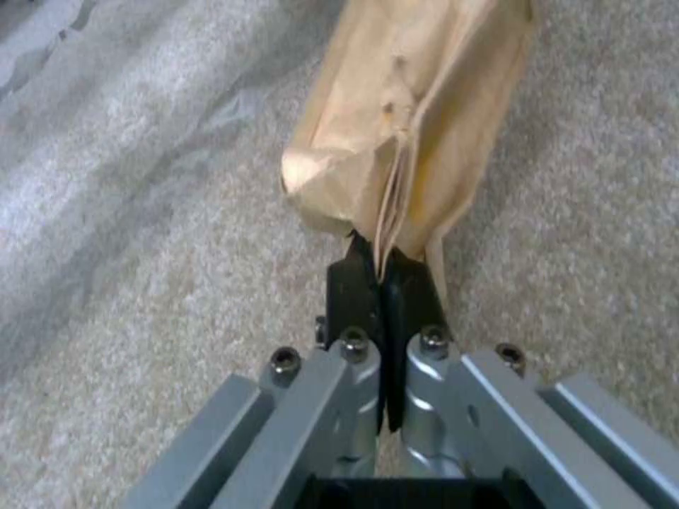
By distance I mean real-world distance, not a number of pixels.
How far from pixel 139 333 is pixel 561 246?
0.219m

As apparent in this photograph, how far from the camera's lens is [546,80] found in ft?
0.588

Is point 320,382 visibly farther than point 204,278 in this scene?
No

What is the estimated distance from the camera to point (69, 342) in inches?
8.38

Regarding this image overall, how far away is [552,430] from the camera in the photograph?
64mm

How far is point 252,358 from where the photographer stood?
16.9cm

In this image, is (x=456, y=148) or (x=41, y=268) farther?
(x=41, y=268)

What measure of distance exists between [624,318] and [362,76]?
0.402 ft

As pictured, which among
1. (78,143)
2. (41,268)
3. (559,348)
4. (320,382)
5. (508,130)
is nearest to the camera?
(320,382)

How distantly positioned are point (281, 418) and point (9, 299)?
0.293 metres

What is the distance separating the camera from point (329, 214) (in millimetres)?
135

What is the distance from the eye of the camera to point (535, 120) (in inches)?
6.77

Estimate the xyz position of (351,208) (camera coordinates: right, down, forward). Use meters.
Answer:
(0.004, -0.013, 0.127)

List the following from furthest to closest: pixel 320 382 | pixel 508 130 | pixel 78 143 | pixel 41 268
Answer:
pixel 78 143 > pixel 41 268 > pixel 508 130 > pixel 320 382

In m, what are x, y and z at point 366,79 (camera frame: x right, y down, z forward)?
(0.011, -0.055, 0.143)

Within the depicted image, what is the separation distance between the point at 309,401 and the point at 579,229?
5.25 inches

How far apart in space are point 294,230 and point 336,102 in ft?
0.211

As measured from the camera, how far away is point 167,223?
0.230 meters

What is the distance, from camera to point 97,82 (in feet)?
1.157

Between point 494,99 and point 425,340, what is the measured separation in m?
0.086

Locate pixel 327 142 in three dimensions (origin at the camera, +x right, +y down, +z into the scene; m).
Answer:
(-0.005, -0.035, 0.141)

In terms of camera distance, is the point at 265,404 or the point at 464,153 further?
the point at 464,153

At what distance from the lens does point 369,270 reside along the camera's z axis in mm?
119
